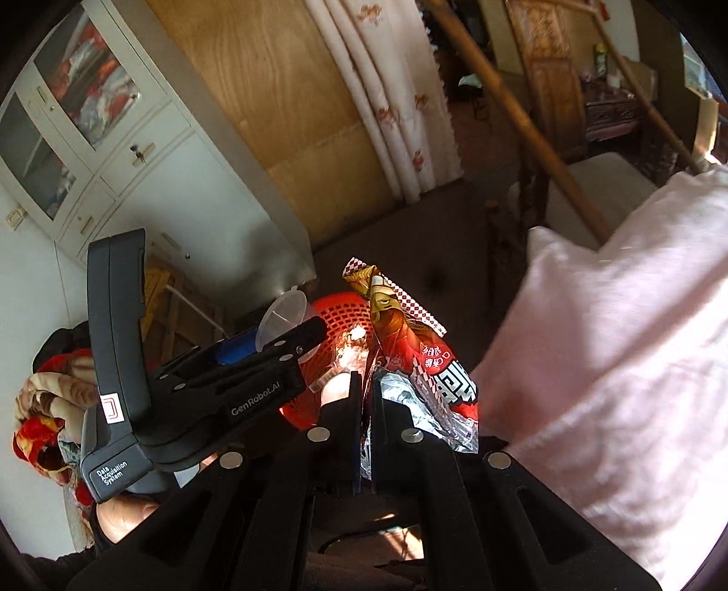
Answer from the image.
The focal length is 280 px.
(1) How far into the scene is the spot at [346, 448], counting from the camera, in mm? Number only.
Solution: 78
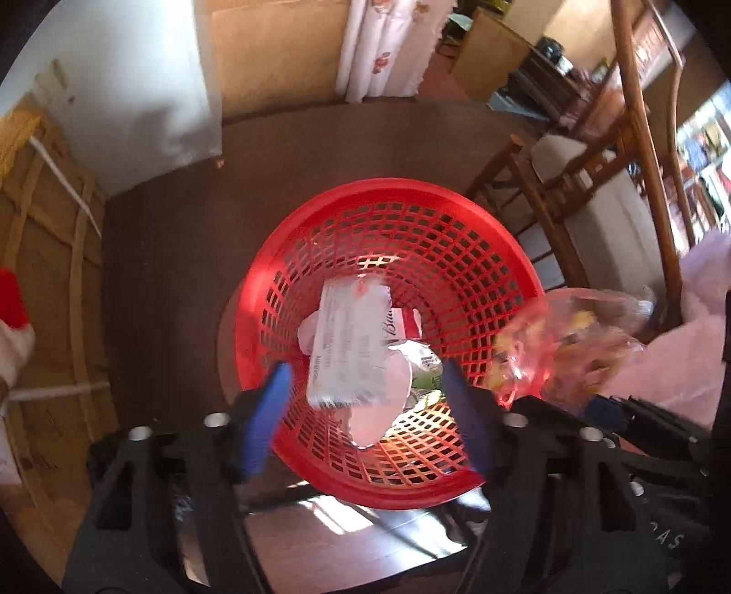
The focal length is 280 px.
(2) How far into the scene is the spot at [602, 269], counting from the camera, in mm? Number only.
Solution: 353
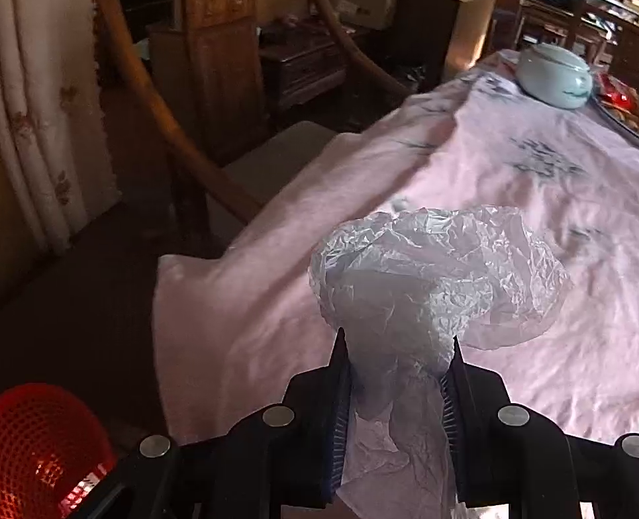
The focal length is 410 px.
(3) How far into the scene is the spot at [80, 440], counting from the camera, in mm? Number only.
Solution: 355
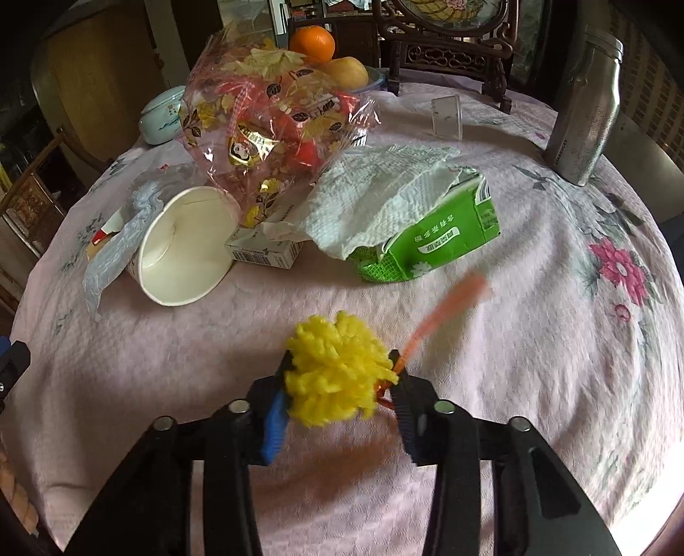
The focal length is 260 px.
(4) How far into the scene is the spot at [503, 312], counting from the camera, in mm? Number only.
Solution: 130
